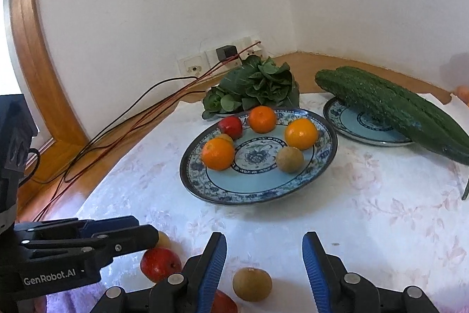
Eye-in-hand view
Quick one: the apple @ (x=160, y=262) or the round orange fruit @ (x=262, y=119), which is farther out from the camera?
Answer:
round orange fruit
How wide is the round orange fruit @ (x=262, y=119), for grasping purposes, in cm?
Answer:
3.6
